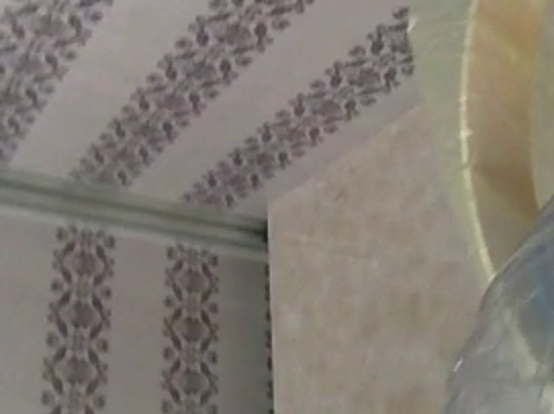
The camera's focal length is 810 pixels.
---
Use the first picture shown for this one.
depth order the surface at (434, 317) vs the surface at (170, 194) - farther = surface at (170, 194)
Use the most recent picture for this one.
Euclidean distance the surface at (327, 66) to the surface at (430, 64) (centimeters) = 43.6
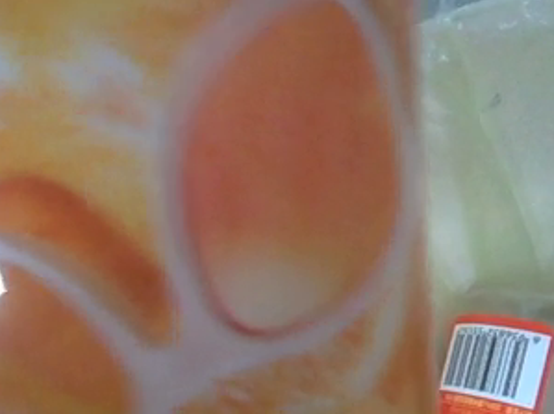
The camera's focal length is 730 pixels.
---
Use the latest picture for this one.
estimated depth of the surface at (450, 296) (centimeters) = 26.5
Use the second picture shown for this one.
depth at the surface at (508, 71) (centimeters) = 18.7
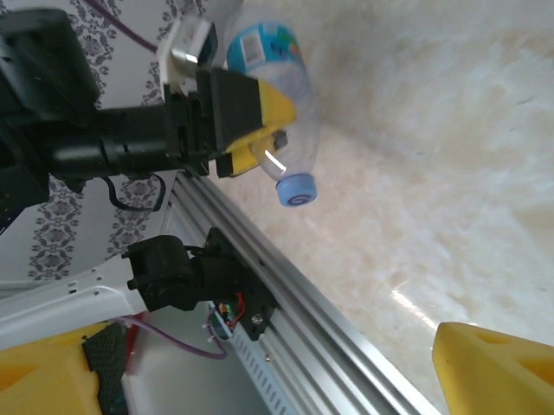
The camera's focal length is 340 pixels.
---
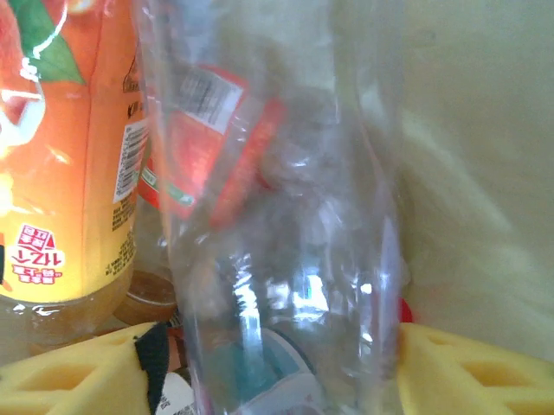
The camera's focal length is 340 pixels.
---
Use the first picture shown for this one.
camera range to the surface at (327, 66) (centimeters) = 69.4
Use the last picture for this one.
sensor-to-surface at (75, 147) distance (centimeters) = 10.1
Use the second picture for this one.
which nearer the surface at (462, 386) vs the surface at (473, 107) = surface at (473, 107)
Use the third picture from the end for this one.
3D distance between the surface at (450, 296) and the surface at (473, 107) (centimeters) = 9.0
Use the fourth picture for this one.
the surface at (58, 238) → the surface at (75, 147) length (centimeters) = 3.5
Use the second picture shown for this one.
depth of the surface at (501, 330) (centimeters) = 24.6
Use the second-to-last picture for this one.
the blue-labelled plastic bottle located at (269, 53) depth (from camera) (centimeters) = 29.0
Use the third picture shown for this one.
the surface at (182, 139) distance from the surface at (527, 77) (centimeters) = 25.2
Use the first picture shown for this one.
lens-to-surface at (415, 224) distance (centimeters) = 72.6
